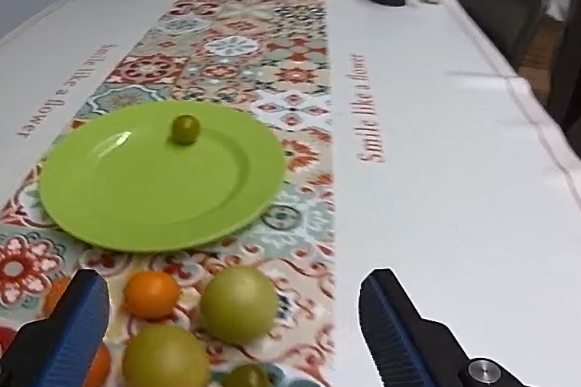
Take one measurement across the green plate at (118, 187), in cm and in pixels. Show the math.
Actual size ~ 21.3 cm
Edges: (40, 177), (284, 177)
Size in the image = 284 - 40 = 244 px
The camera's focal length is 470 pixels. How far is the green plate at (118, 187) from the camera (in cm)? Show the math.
Depth = focal length * actual size / size in the image = 470 * 21.3 / 244 = 41.0 cm
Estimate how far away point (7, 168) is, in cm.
44.0
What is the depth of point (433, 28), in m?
0.768
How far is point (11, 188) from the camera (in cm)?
41.5
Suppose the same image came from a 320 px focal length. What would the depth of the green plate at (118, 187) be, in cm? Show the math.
Depth = focal length * actual size / size in the image = 320 * 21.3 / 244 = 27.9 cm
